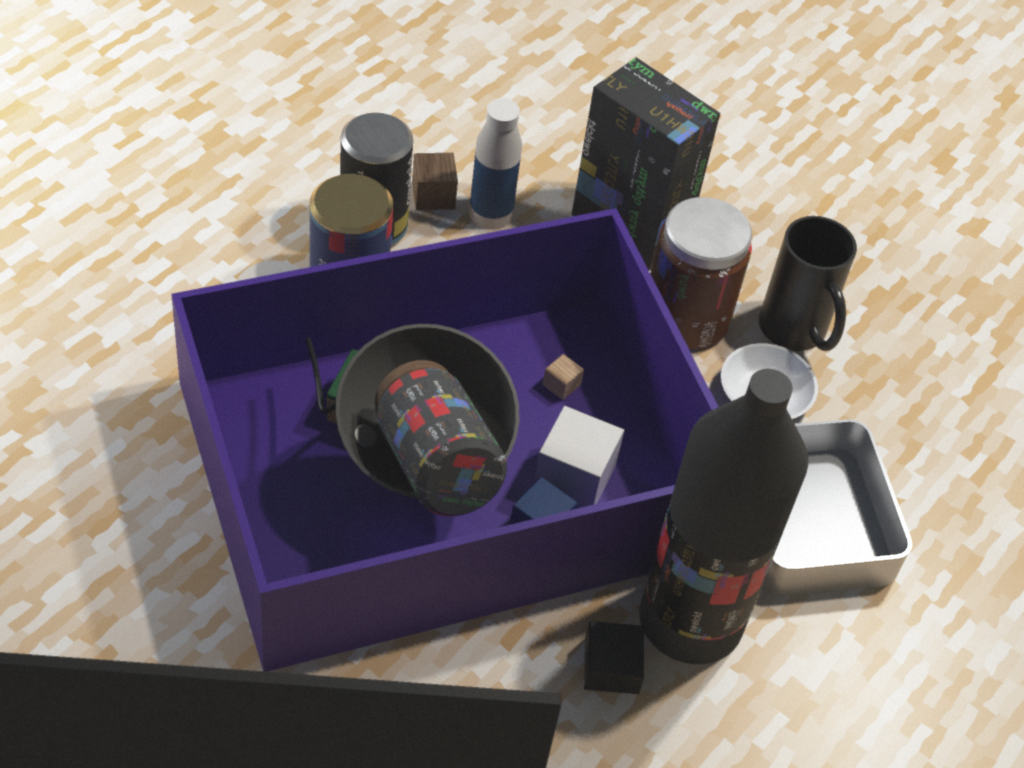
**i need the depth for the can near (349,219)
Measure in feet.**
5.0 feet

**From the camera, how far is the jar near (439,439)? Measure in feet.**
4.3 feet

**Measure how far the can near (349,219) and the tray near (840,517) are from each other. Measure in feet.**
1.6 feet

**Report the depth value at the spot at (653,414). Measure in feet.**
5.1 feet

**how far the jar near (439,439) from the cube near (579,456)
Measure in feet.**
0.6 feet

